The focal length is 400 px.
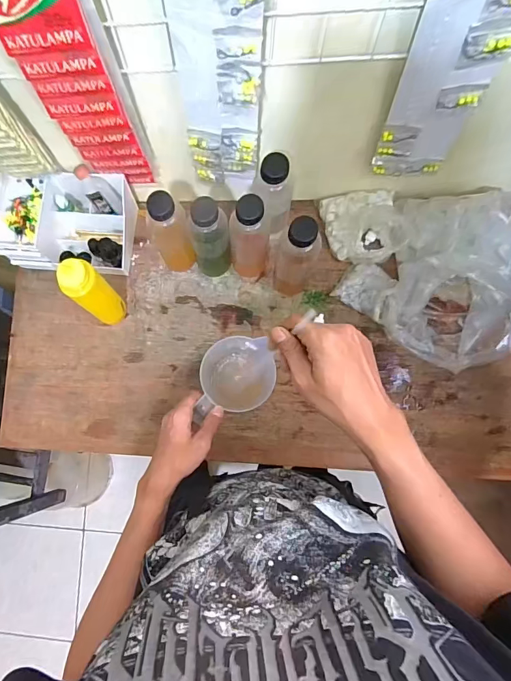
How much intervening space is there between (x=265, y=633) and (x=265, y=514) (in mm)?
126

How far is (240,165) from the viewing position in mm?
651

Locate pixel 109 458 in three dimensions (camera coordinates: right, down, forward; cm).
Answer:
(-54.9, 44.8, 137.1)

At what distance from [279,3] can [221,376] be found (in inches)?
17.28

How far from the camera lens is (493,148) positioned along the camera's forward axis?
2.326 ft

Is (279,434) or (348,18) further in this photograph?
(279,434)

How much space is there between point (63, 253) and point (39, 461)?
0.62 meters

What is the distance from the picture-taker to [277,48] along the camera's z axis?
51.6cm

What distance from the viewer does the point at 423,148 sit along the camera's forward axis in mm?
656

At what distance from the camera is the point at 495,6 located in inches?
18.05

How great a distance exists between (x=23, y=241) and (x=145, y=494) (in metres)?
0.51

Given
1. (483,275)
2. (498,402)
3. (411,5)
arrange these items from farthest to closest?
(498,402) > (483,275) > (411,5)

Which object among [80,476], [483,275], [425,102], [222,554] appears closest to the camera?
[222,554]

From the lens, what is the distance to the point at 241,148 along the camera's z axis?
0.61m

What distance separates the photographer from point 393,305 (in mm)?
726

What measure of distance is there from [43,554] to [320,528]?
1357 millimetres

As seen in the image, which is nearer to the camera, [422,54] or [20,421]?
[422,54]

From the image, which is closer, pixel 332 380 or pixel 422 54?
pixel 332 380

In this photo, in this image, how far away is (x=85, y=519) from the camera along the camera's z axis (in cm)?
130.5

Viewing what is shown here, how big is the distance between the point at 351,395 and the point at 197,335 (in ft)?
1.38

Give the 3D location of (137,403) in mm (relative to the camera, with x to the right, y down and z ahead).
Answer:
(-223, 122, 710)

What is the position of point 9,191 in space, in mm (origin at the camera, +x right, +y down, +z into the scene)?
(-442, -258, 697)

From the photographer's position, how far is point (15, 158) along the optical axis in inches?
23.72
